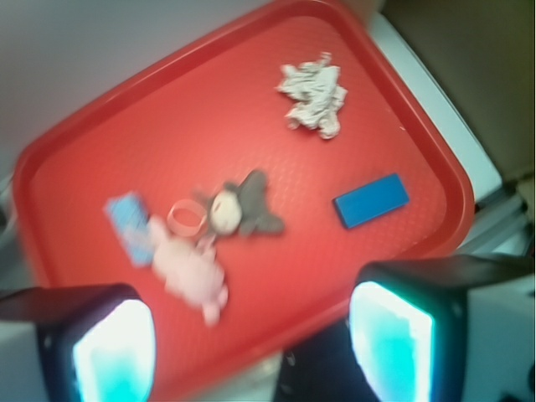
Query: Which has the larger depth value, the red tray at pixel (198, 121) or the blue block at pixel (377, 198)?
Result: red tray
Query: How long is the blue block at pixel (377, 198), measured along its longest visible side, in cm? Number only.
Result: 6.4
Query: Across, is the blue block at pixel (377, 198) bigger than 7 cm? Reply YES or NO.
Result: NO
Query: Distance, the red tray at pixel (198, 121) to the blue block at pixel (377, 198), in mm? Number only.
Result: 191
